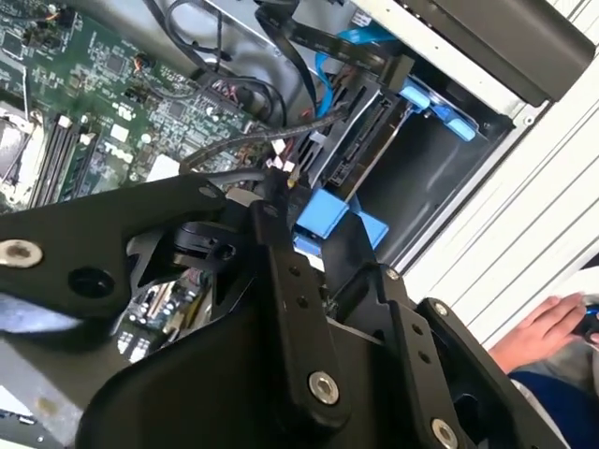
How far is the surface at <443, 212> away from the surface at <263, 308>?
155 mm

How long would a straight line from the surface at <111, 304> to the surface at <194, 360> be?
18 mm

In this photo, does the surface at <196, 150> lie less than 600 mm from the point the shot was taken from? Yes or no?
yes

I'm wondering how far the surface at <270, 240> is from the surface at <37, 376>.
59 mm

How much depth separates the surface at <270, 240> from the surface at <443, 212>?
104 mm

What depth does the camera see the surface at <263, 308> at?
83 mm

